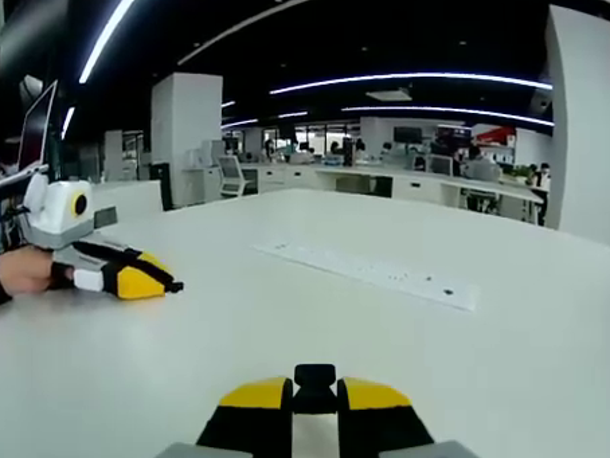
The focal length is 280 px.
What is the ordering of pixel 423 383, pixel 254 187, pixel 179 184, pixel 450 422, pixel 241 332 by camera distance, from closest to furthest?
pixel 450 422
pixel 423 383
pixel 241 332
pixel 254 187
pixel 179 184

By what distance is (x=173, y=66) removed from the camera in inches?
156.31

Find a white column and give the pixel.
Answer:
(585, 126)

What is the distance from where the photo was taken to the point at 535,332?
17.6 centimetres

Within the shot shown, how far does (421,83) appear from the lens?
4520 mm

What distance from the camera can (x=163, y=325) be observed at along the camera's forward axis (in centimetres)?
20.8

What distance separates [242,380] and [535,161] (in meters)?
6.111

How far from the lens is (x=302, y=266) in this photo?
1.089 feet

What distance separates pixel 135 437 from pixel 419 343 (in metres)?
0.198

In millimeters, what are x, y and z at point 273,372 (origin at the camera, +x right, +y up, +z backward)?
(-21, -90, -162)

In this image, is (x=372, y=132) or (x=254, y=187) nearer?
(x=254, y=187)

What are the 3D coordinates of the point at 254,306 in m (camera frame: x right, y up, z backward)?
(-0.045, -0.068, -0.243)

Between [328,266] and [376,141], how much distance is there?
5.320m

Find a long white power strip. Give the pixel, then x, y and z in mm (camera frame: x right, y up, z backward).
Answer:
[370,271], at (74, -48, -315)

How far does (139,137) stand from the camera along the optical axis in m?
5.045

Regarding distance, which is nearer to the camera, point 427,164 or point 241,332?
point 241,332

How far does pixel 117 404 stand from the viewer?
0.394 feet

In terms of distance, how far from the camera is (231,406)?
0.090 metres

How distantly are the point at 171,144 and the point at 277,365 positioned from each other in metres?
4.967
